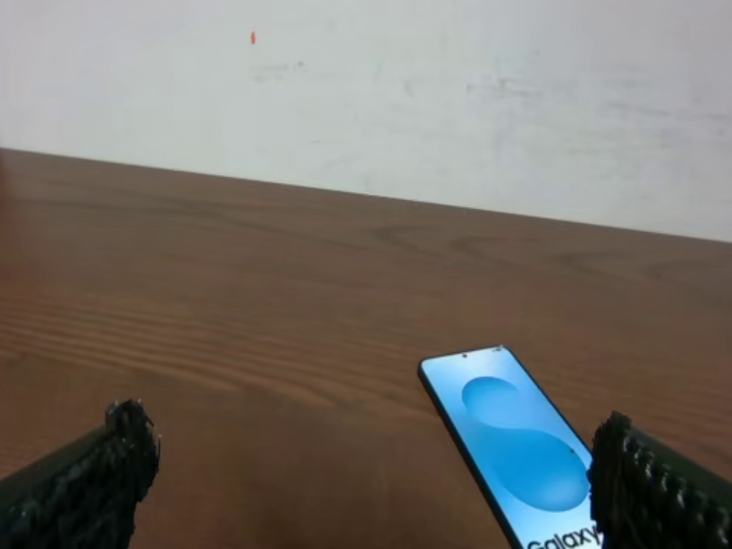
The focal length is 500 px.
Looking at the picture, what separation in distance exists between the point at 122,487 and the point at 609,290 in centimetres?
47.6

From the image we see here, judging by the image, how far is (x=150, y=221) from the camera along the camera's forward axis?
1.681 feet

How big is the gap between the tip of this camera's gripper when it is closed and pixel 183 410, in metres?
0.24

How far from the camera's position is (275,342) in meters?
0.37

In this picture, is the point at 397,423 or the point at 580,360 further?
the point at 580,360

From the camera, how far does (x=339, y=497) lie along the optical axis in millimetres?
266

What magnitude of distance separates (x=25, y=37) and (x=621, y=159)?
2.302 ft

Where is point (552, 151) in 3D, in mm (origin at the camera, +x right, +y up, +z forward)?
(215, 141, 566)

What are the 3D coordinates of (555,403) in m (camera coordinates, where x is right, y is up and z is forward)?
(0.131, -0.089, 0.340)

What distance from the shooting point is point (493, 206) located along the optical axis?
60.8 cm

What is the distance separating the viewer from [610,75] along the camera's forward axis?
0.52 metres

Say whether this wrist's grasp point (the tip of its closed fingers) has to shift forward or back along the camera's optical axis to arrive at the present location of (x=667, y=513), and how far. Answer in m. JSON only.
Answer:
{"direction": "back", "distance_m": 0.024}

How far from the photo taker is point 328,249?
1.623 ft

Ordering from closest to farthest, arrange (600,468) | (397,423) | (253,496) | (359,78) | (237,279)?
(600,468) < (253,496) < (397,423) < (237,279) < (359,78)

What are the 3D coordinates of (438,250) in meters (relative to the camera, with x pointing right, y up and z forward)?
(0.075, 0.024, 0.511)

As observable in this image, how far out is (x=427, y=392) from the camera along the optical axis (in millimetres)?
338

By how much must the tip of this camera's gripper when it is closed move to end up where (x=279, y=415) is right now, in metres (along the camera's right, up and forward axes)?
(-0.054, -0.054, 0.215)

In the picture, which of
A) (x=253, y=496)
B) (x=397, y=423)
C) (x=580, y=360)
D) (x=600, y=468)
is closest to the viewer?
(x=600, y=468)

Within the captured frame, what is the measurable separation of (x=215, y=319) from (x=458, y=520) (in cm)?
22.8

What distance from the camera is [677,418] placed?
33.5 cm

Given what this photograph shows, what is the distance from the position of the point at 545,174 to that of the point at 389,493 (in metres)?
0.44

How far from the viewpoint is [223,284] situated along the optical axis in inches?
16.79

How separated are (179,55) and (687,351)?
0.59 m

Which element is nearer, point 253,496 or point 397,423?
point 253,496

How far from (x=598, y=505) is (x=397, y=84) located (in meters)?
0.52

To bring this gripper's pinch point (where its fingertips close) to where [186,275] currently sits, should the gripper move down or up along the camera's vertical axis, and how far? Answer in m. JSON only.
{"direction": "up", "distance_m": 0.033}

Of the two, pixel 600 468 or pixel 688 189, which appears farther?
pixel 688 189
